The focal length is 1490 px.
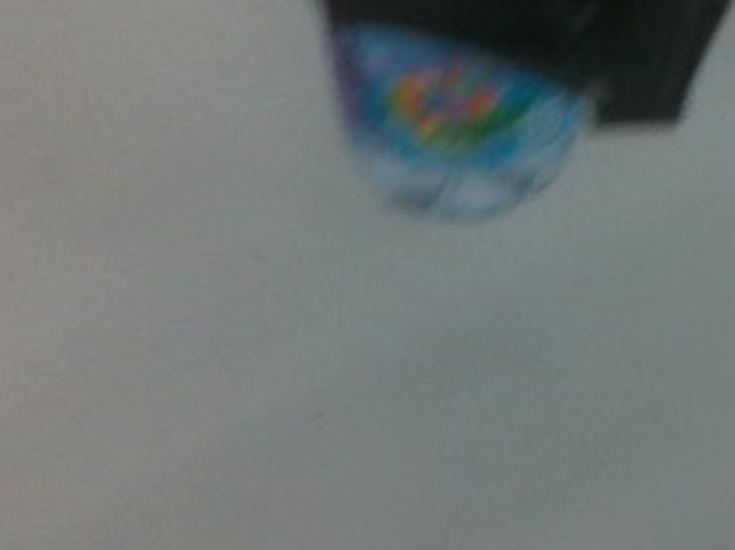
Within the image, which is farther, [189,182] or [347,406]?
[189,182]

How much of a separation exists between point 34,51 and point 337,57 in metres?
0.23

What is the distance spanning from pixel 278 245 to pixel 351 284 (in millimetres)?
31

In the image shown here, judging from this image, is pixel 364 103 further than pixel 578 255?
No

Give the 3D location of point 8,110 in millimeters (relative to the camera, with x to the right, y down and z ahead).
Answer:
(-123, -57, 539)

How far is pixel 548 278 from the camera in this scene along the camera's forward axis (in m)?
0.45

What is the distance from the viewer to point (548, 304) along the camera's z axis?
0.44m

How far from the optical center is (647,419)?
0.41m

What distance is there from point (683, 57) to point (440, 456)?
0.15 m

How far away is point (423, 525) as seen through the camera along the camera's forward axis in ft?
1.30

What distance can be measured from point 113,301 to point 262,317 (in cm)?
4.7

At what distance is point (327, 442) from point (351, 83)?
111 mm

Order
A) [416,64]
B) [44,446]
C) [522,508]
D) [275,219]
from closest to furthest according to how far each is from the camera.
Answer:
[416,64] < [522,508] < [44,446] < [275,219]

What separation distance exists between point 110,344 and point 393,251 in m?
0.09

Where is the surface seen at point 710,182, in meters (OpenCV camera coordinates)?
(0.109, -0.030, 0.469)

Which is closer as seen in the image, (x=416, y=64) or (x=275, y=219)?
(x=416, y=64)

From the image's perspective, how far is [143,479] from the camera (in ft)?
1.38

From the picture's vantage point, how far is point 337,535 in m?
0.40

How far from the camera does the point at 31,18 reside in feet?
1.88

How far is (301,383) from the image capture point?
43.6 cm

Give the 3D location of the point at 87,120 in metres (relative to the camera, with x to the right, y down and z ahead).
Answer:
(-0.095, -0.053, 0.530)

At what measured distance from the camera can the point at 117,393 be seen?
17.45 inches

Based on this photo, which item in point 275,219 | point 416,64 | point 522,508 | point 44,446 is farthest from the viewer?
point 275,219
